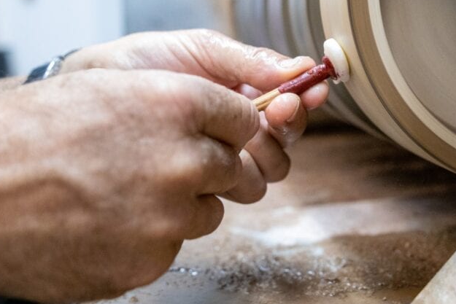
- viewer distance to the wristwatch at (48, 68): 20.8 in
